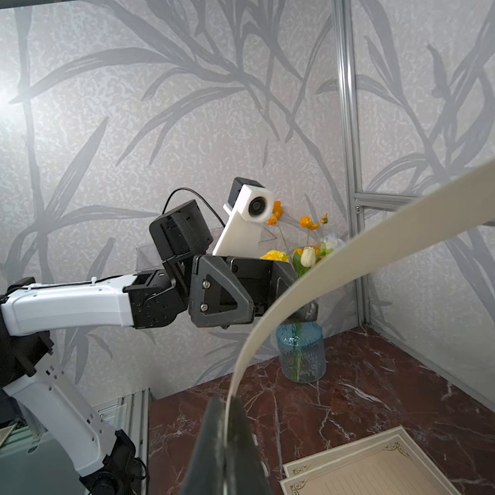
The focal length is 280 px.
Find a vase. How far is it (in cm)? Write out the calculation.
Position in the image: (299, 337)
Edges: (279, 355), (324, 349)
Apparent size = √((324 - 279)² + (355 - 349)²) = 45 px
Real size ≈ 11.6 cm
Depth = focal length × real size / apparent size = 280 × 11.6 / 45 = 72.2 cm
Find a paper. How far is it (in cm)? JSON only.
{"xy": [381, 465], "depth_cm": 51.3}
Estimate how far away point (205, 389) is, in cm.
78.4
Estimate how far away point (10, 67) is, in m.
0.603
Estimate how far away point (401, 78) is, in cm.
61.8
